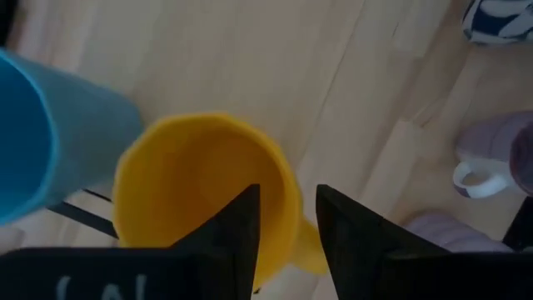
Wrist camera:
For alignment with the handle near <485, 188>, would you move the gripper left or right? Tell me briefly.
With the gripper as reference, the handle near <485, 188> sits to the right.
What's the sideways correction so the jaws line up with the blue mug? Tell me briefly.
Laterally, the blue mug lies away from the gripper tips by 11.1 cm left.
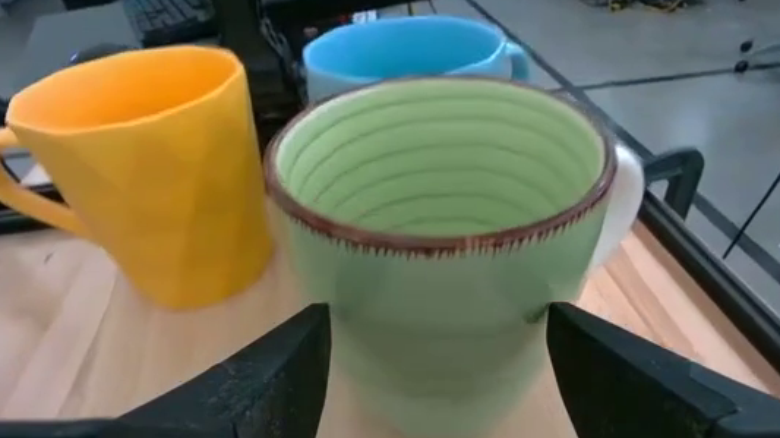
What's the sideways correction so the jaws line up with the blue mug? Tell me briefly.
Laterally, the blue mug lies away from the gripper tips by 0.2 cm left.
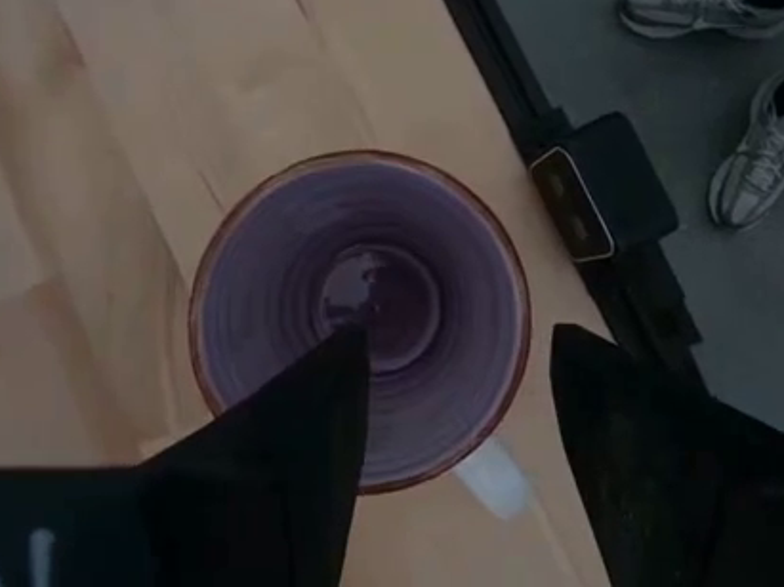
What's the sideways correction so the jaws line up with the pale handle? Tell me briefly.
Laterally, the pale handle lies away from the gripper tips by 1.6 cm right.
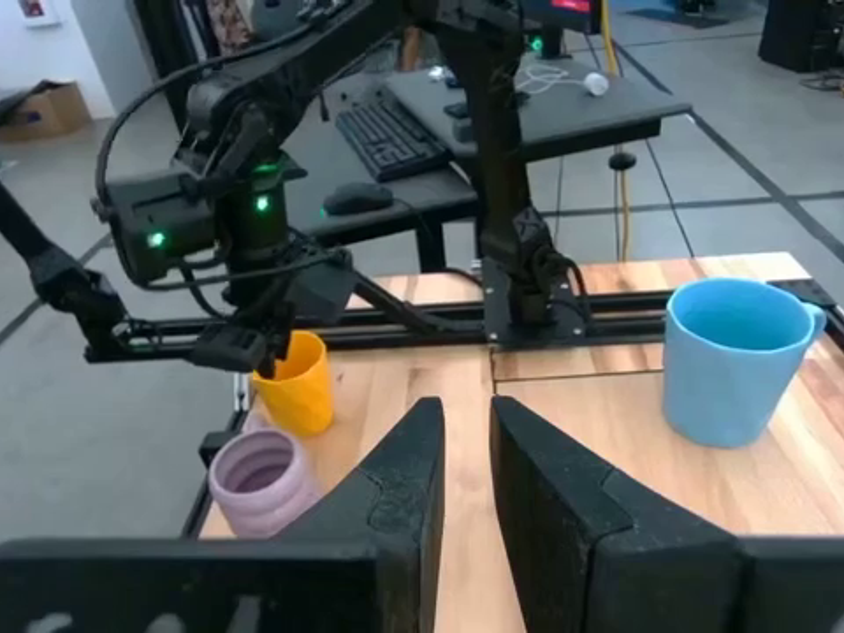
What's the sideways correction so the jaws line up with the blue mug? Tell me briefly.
Laterally, the blue mug lies away from the gripper tips by 22.4 cm right.
